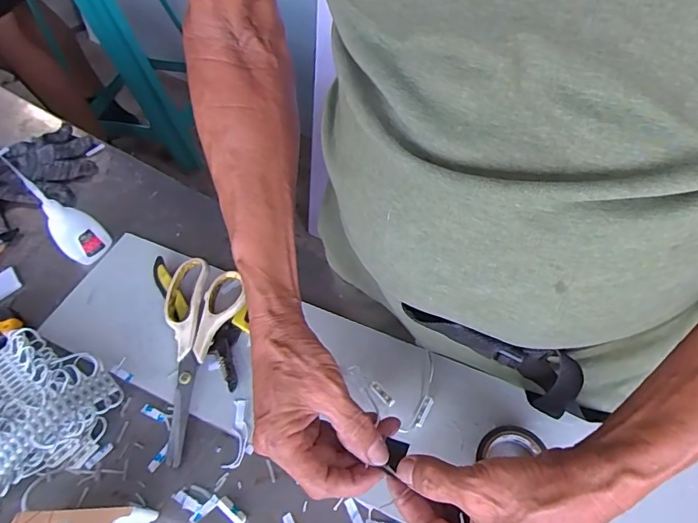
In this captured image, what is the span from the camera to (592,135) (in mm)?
208

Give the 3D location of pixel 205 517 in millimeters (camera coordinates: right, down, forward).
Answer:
(-113, 205, 381)

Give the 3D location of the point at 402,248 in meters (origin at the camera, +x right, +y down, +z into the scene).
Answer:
(0.032, -0.007, 0.271)

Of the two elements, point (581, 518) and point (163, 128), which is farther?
point (163, 128)

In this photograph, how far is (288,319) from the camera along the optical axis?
0.341 m

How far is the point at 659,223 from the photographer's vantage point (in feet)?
0.688

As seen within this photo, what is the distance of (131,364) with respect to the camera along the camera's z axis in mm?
466

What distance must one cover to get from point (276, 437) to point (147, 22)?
154.3 cm

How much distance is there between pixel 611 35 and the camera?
16.3 centimetres

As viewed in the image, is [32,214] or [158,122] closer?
[32,214]

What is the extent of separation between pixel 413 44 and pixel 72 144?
0.575 metres

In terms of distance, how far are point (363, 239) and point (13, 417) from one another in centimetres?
35.0

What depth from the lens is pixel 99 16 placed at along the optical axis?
133.9 cm

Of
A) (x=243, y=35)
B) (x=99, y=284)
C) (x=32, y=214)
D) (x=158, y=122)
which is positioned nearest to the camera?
(x=243, y=35)

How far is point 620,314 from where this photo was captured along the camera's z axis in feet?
0.808

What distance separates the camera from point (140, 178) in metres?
0.621

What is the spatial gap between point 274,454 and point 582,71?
0.274 m

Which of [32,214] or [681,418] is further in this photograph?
[32,214]

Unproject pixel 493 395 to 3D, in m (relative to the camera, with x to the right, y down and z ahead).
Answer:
(0.126, 0.116, 0.398)

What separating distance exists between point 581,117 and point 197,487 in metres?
0.389

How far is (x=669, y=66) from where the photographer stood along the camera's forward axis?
165mm

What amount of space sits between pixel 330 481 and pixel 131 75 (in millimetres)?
1490

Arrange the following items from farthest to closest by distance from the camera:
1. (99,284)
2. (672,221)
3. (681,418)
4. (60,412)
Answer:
1. (99,284)
2. (60,412)
3. (681,418)
4. (672,221)
